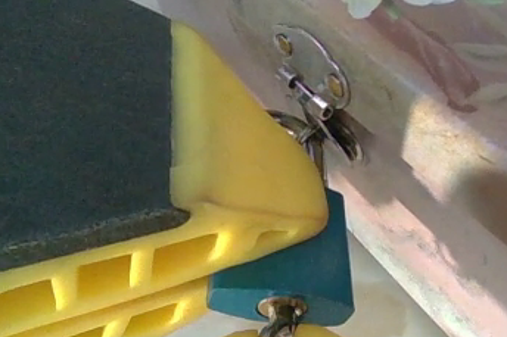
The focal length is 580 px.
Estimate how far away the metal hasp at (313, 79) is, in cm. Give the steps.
Physical size ≈ 3.2 cm
Edge pixels: (276, 25), (361, 149)
Size in pixels = √((361 − 276)² + (149 − 25)²) = 150 px
Distance from the camera = focal length × physical size ÷ size in pixels = 580 × 3.2 ÷ 150 = 12.4 cm
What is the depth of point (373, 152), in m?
0.120
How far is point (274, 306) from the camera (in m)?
0.094
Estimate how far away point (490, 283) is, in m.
0.111
